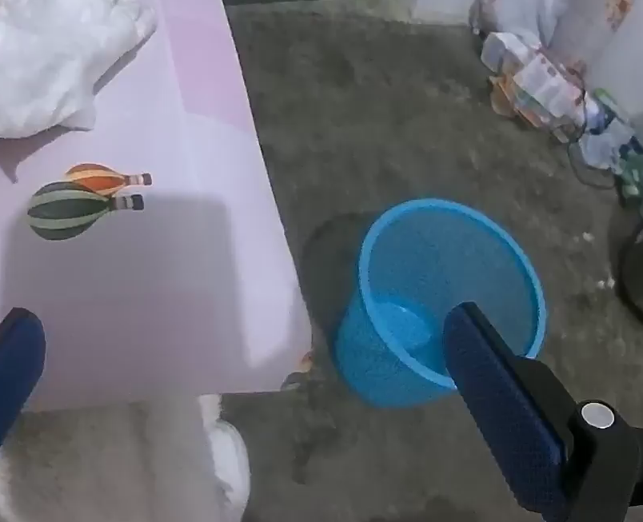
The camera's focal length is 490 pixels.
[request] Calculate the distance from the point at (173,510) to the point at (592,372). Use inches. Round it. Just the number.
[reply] 34
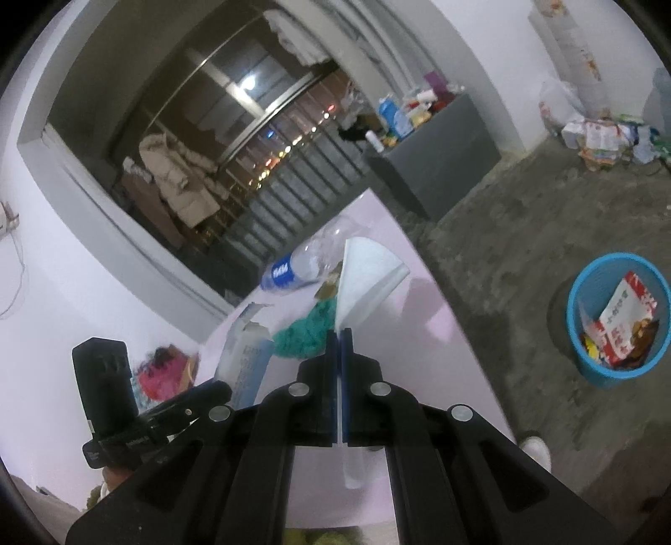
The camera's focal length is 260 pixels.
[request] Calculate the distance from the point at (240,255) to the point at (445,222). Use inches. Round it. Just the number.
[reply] 88
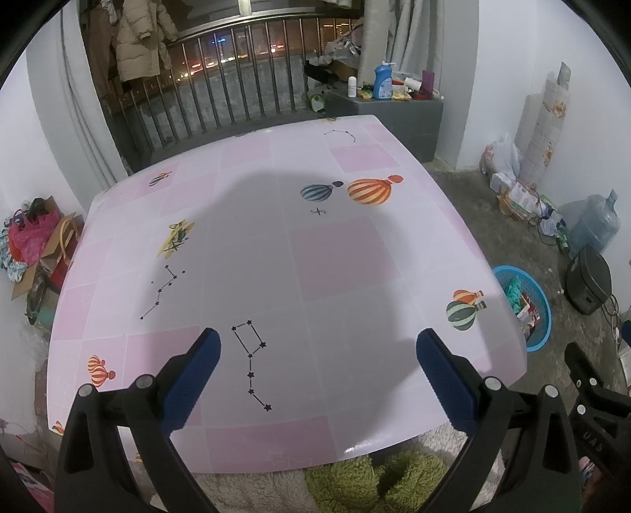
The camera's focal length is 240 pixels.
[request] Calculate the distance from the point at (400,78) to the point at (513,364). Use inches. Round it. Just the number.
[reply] 55
